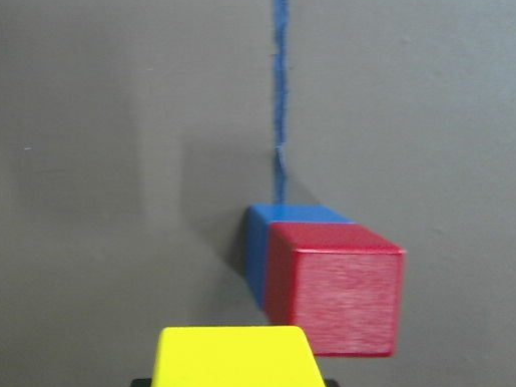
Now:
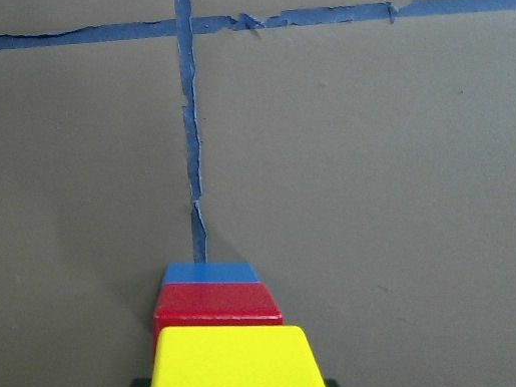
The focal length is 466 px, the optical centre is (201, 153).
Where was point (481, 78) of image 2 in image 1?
out of view
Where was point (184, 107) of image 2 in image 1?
[274, 56]
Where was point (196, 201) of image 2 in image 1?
[279, 146]
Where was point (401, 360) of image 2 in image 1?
[448, 293]
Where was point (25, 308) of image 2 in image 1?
[114, 240]
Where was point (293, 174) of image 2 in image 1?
[370, 126]
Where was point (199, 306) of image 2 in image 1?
[325, 242]
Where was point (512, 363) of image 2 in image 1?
out of view
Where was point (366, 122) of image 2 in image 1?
[440, 80]
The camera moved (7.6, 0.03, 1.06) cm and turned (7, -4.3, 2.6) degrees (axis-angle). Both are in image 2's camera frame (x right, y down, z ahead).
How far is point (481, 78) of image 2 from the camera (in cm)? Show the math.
Same point in image 1: out of view, so can't triangulate
Depth ≈ 28.2 cm
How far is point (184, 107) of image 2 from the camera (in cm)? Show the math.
Same point in image 1: (274, 56)
Lens distortion: small
With the camera's turn undone = (274, 56) rotated by (-7, 4.3, -2.6) degrees = (305, 109)
Shift in x = 305 - 184 = 121 px
Pixels from centre = 305 - 201 = 104 px
Depth = (focal length × move right - pixels from centre × move ahead) / shift = (466 × 7.6 - 104 × 1.06) / 121 = (3541.6 - 110.24) / 121 = 3431.36 / 121 = 28.4 cm
